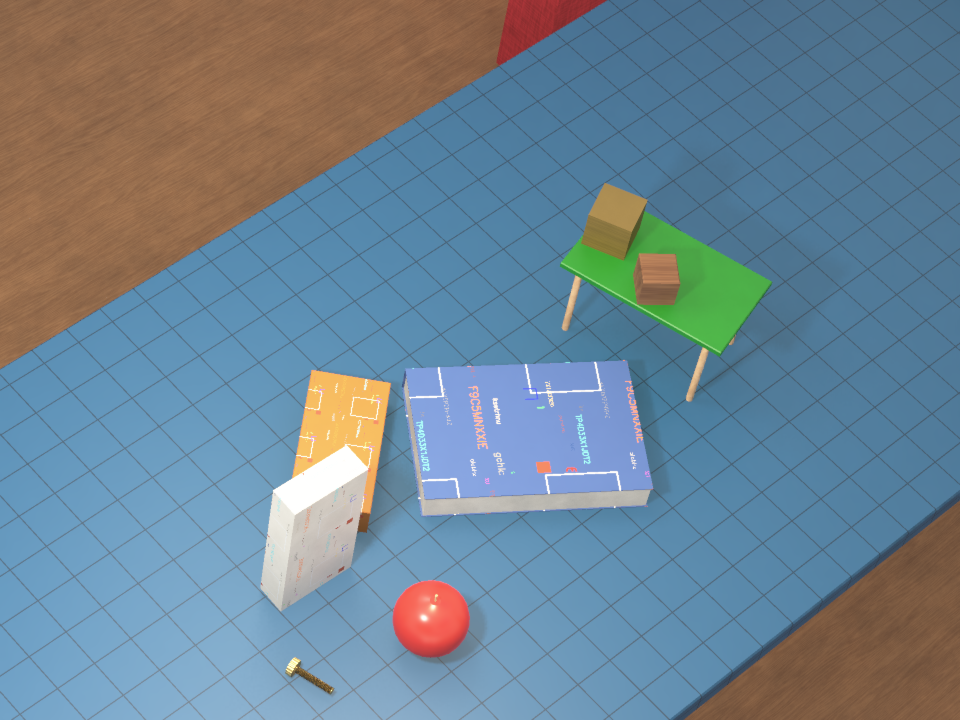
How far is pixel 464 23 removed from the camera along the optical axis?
424.2cm

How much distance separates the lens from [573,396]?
9.839 feet

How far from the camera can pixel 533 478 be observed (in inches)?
115.38

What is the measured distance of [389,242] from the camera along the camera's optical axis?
3133 millimetres

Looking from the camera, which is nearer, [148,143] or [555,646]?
[555,646]

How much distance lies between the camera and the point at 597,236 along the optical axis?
300.0 cm

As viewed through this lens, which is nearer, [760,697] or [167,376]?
[167,376]

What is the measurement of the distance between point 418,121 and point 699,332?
0.48m

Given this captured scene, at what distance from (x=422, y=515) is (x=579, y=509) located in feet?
0.55

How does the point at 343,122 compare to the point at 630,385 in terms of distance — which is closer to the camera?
the point at 630,385

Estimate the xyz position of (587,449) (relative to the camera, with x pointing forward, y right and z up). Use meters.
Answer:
(2.961, 0.113, -0.094)

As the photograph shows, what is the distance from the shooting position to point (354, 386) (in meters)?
2.96

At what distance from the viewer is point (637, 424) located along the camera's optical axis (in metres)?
2.99

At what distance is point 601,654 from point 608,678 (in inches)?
1.11

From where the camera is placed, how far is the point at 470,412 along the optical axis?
2969 millimetres

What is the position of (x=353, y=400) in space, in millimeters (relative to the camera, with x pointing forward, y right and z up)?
(2954, -133, -43)

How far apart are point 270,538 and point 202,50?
1.53 m
